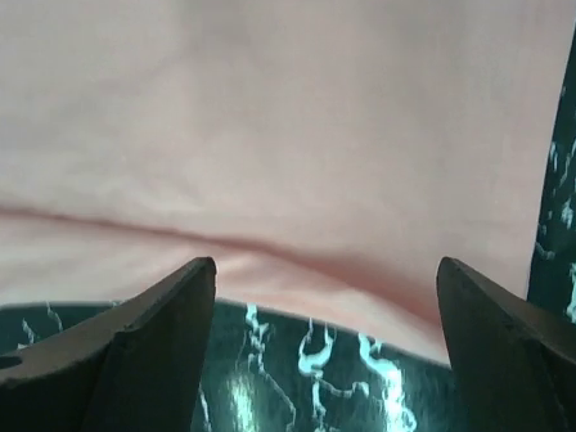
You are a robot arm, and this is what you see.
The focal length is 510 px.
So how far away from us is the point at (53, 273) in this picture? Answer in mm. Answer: 312 mm
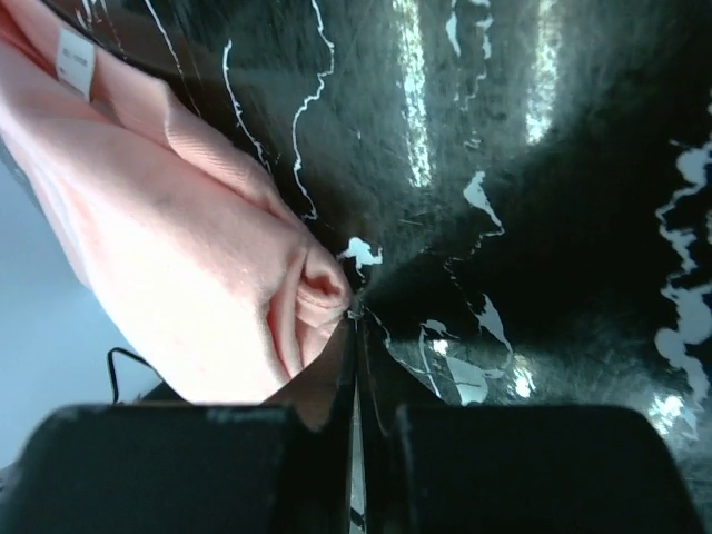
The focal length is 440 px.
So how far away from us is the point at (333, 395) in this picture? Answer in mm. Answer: 83 mm
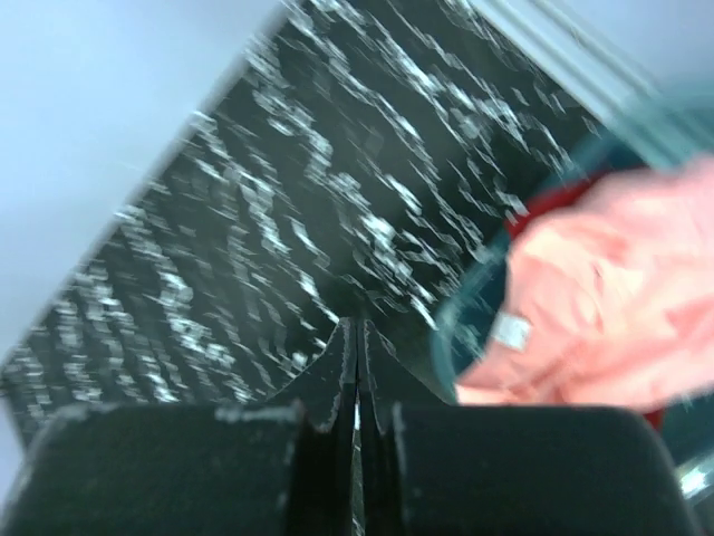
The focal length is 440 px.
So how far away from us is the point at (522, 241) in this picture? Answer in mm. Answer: 394 mm
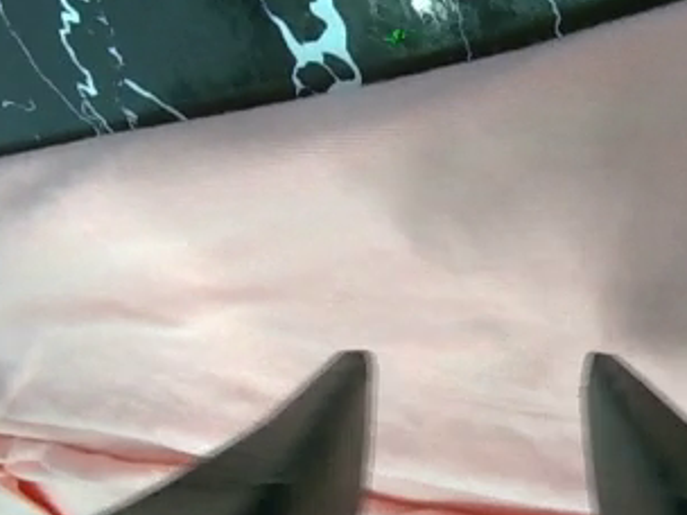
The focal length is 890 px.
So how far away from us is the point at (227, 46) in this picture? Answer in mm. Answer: 171 mm
